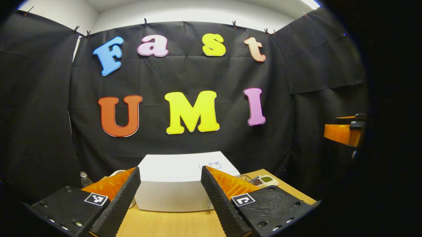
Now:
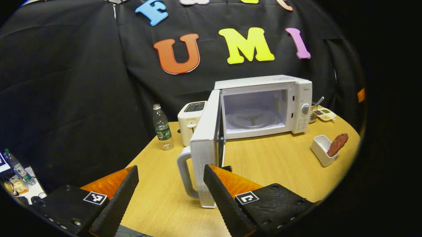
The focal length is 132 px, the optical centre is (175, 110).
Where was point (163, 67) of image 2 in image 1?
[104, 126]
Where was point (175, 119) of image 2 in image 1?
hidden
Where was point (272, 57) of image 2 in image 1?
[217, 127]
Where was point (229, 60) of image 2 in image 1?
[168, 130]
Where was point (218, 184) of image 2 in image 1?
on the gripper
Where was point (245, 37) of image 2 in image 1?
[191, 104]
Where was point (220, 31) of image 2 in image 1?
[166, 95]
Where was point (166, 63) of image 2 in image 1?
[107, 123]
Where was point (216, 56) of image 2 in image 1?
[156, 124]
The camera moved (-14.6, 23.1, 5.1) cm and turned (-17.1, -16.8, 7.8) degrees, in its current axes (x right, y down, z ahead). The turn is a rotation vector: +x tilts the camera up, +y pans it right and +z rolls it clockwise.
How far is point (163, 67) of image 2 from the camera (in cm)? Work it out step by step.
Match in image 1: (104, 126)
Lens distortion: too large to triangulate
Depth by eye: about 79.5 cm
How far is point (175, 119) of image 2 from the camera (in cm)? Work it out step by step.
Match in image 1: hidden, so can't triangulate
Depth by eye: about 86.5 cm
